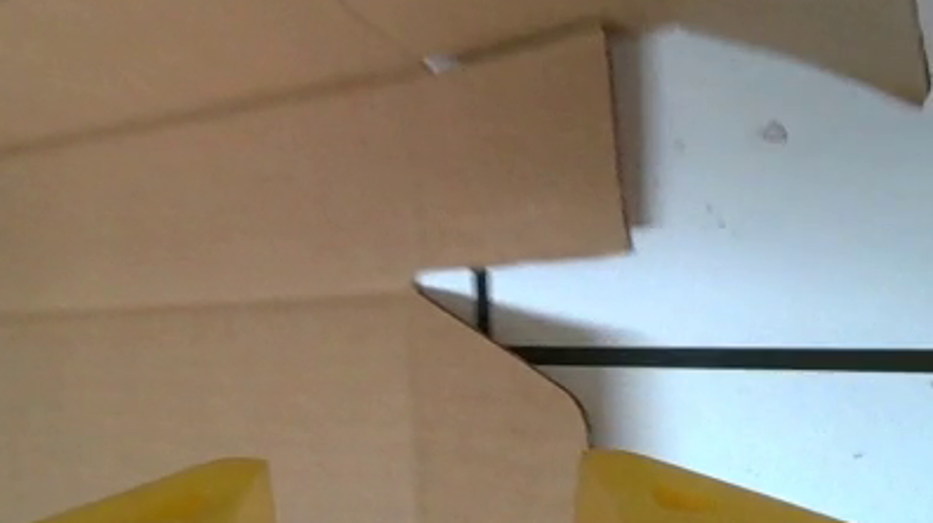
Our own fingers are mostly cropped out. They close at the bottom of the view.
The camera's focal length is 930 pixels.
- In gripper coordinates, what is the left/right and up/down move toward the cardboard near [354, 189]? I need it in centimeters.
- left: 1.4cm; down: 3.2cm
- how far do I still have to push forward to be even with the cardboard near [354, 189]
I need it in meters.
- 0.127m
